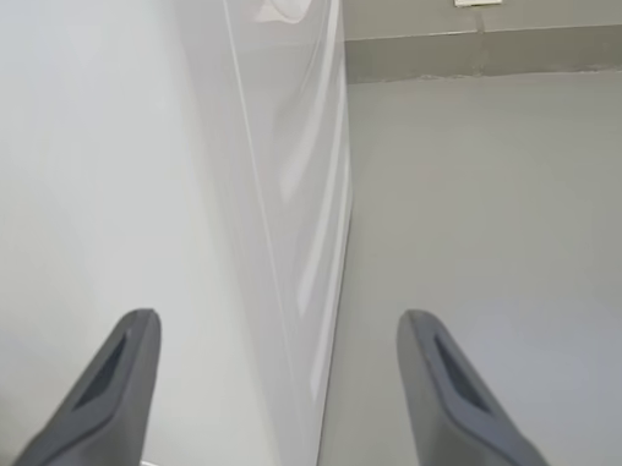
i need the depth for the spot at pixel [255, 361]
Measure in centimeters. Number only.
29
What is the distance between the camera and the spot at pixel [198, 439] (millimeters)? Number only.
345
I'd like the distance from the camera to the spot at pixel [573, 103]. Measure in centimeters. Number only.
86
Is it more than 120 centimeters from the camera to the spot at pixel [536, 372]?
no
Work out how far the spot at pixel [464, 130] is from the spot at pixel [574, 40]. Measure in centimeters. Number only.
22
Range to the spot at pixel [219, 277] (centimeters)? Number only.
25
